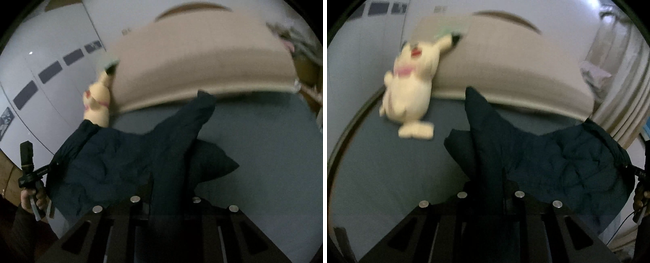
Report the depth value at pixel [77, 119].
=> 1129 mm
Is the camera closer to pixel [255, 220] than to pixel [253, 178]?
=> Yes
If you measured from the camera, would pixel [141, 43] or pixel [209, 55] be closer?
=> Pixel [209, 55]
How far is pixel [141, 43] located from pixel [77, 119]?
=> 1109 mm
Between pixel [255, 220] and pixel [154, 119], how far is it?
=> 486 mm
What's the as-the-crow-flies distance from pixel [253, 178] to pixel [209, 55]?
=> 376 mm
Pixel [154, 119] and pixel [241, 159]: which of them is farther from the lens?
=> Pixel [154, 119]
